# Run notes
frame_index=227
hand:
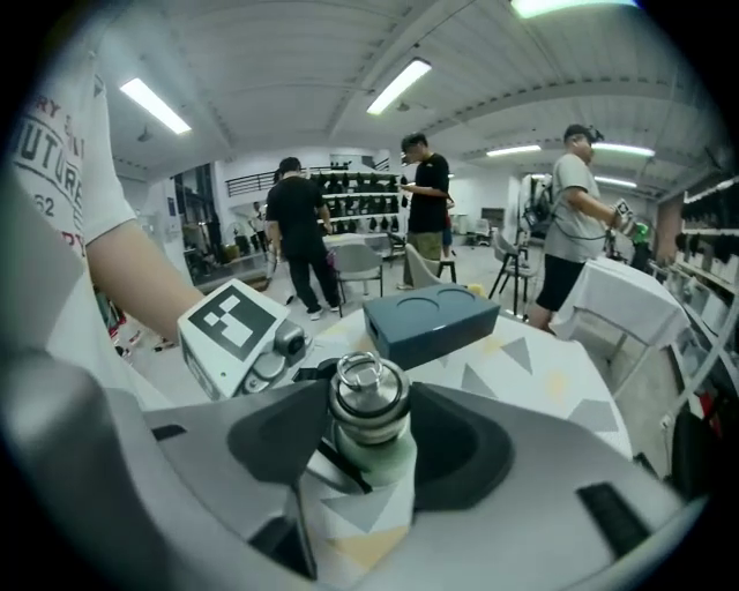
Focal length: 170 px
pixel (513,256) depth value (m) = 1.38
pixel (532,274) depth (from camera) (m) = 1.39
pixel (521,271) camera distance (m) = 1.44
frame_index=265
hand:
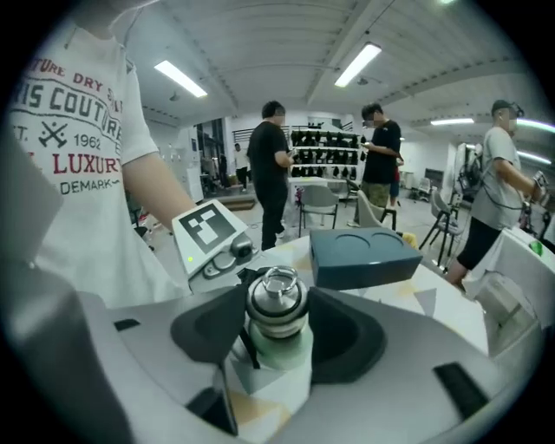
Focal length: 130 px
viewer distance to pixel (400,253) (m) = 0.21
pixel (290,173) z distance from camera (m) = 3.06
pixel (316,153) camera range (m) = 2.91
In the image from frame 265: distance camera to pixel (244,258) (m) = 0.17
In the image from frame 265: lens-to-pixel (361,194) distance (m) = 0.79
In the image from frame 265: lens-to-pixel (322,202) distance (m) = 1.42
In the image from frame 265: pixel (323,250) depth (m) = 0.26
